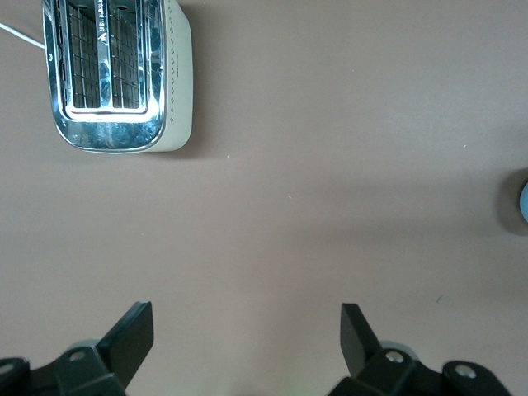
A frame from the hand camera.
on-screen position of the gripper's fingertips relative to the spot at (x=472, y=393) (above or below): Above.
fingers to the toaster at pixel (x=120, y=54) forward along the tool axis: 0.288 m.
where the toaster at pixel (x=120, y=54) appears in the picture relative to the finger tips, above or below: Above.
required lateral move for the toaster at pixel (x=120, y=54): Left.
